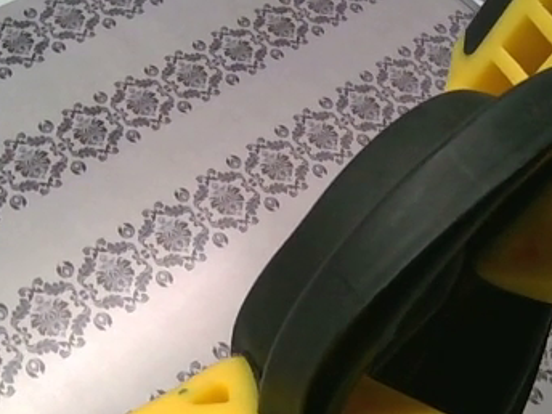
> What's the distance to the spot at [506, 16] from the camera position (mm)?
roughly 121 millimetres
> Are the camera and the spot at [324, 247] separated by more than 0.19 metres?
nope
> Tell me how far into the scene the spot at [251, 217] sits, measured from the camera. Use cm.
roughly 57.1 centimetres
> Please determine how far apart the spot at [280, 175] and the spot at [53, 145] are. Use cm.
roughly 21.1 centimetres
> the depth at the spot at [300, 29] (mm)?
roughly 682 millimetres
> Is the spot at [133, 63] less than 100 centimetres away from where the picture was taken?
yep
